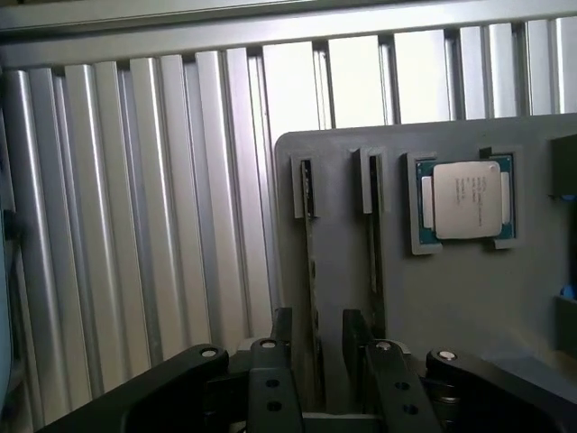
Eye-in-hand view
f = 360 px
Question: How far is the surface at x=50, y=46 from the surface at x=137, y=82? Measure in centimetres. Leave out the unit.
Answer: 6

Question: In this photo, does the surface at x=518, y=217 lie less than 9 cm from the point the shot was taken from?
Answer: Nope.

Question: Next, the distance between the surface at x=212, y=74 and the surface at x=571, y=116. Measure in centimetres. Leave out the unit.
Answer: 21

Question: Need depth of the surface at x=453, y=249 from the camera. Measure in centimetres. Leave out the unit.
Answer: 21

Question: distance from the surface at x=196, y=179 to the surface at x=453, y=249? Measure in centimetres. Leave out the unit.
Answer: 16

